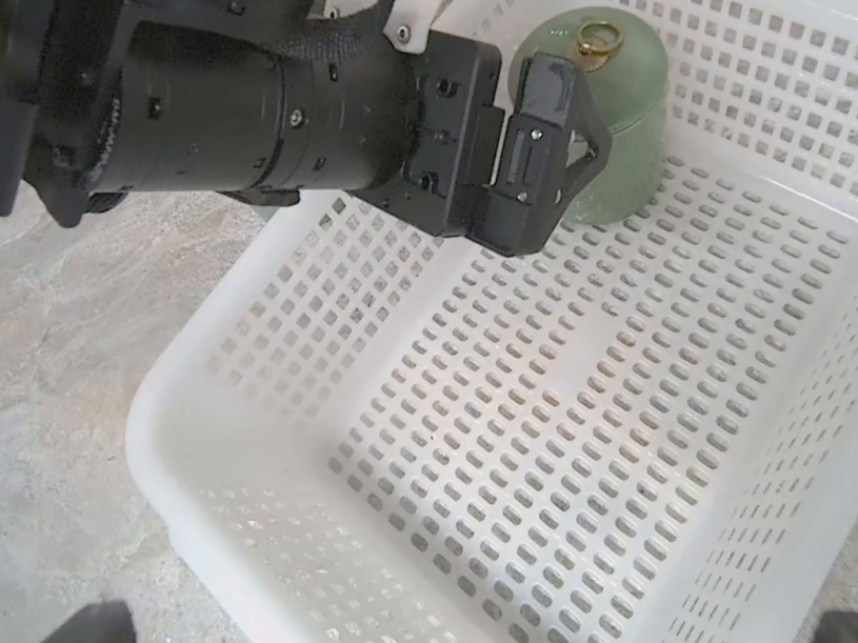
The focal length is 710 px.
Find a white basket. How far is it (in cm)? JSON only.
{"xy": [510, 483], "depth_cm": 36.6}
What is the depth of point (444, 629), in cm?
32.7
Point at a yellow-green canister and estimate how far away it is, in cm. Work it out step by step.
Location: (600, 36)
Edge pixels: (566, 11), (642, 208)
Size in pixels = sqrt((642 - 566)**2 + (208 - 11)**2) = 211 px
Real size ~ 11.0 cm
Distance from the camera = focal length * real size / size in pixels = 710 * 11.0 / 211 = 37.0 cm
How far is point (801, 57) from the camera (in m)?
0.357
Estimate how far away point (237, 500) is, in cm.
32.8
